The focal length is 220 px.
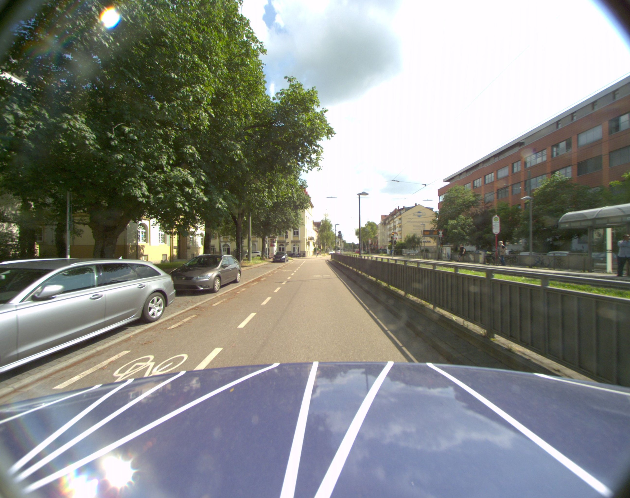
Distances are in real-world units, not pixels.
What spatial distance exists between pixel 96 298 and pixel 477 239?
3969cm

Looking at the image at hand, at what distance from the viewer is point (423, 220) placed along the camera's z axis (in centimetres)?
7980

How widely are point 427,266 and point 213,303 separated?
19720 millimetres

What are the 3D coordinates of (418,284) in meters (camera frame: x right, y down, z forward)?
(2.34, 0.76, 5.06)

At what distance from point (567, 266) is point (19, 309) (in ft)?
65.2

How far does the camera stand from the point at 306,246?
180ft

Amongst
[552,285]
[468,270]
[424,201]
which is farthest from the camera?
[424,201]

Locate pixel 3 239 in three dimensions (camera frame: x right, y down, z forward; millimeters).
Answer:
(-26310, -1006, 18626)

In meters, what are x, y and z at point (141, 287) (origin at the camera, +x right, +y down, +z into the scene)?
(-3.78, 0.78, 4.79)

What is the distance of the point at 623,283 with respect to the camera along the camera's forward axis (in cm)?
824

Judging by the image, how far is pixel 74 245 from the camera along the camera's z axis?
23260 mm

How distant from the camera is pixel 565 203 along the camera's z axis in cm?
2298

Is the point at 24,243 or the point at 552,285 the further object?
the point at 24,243

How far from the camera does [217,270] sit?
29.8 ft

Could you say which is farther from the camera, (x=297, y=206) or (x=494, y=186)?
(x=494, y=186)

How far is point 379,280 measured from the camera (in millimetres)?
8256

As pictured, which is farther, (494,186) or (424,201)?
(494,186)

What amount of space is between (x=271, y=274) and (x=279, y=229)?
947 inches

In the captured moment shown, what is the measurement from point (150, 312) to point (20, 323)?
2.21m

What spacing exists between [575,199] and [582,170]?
1800 centimetres

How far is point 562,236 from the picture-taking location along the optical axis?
2407cm

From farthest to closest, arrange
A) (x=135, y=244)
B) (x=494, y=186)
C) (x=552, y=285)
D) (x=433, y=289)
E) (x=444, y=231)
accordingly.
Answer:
(x=494, y=186)
(x=444, y=231)
(x=135, y=244)
(x=552, y=285)
(x=433, y=289)

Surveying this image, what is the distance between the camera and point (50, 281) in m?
3.32
